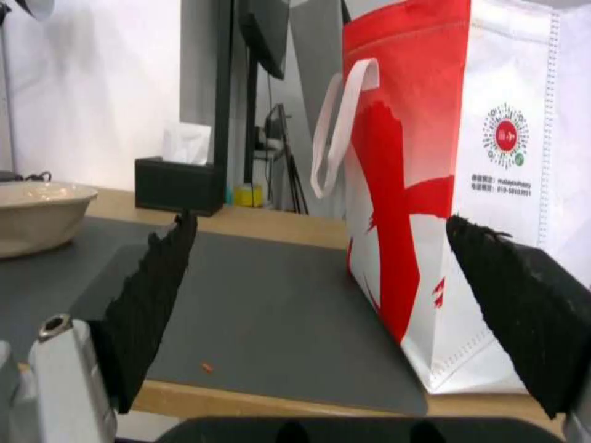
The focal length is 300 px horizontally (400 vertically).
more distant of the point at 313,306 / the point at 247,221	the point at 247,221
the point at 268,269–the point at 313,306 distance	5 in
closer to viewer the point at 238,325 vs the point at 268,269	the point at 238,325
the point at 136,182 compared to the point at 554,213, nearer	the point at 554,213
